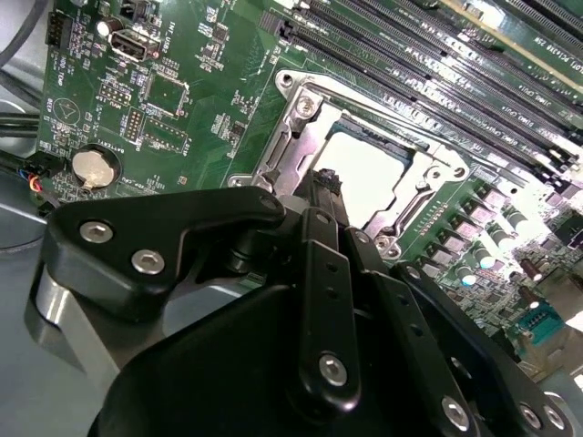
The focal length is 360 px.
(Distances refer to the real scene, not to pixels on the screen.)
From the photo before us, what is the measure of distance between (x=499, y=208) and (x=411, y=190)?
4.8cm

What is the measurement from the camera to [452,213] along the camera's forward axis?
0.188 m

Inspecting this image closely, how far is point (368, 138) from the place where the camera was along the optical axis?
16.4 cm

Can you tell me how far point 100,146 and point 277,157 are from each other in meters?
0.086

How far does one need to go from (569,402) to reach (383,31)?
218 mm

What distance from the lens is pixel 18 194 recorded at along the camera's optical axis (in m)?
0.193

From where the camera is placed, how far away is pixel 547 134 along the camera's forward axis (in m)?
0.162

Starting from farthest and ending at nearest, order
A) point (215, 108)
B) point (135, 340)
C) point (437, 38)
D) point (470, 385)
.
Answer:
point (215, 108), point (437, 38), point (470, 385), point (135, 340)

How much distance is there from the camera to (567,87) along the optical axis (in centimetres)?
15.2

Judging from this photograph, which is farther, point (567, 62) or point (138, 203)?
point (567, 62)

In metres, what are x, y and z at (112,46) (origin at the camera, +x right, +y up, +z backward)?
(-0.069, 0.066, -0.138)

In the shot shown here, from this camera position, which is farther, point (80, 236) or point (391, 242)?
point (391, 242)

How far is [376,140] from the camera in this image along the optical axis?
16.4 centimetres

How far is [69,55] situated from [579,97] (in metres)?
0.220

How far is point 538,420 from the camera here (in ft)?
0.257

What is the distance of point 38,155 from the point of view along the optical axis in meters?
0.172

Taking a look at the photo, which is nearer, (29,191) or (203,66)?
(203,66)

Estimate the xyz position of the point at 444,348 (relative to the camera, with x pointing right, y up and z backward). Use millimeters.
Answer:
(43, -37, -101)

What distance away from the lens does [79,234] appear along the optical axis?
7.0 cm

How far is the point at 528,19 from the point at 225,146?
134 millimetres

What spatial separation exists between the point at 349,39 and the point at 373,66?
1.5 centimetres

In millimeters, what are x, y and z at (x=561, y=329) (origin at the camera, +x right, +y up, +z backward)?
(161, -67, -212)

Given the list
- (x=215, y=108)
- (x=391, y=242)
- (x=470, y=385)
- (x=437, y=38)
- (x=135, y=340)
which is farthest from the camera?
(x=391, y=242)
